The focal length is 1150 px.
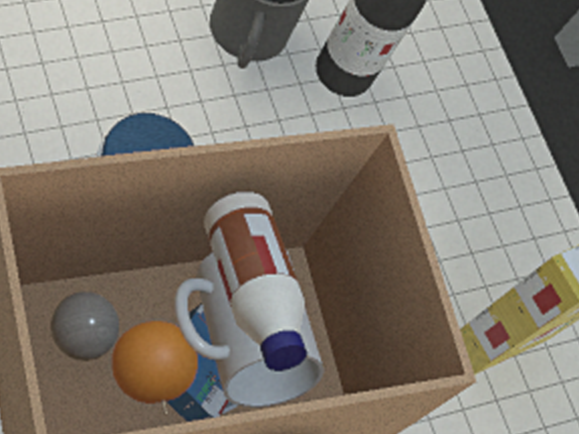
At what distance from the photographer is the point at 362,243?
3.049 ft

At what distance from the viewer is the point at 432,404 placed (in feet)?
2.752

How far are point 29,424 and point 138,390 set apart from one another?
116mm

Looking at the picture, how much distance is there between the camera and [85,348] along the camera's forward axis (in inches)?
35.75

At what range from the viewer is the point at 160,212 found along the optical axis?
892mm

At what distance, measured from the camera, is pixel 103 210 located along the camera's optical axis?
86.0 cm

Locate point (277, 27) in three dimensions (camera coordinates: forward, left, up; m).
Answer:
(1.074, 0.012, 0.175)

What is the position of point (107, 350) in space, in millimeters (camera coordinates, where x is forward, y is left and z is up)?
(924, 148, -109)

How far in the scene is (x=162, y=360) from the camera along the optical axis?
32.31 inches

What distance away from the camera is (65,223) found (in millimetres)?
862

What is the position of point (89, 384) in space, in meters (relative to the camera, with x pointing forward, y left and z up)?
(0.941, 0.166, -0.139)

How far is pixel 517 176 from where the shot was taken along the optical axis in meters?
1.152

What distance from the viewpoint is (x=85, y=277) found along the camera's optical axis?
0.979 metres
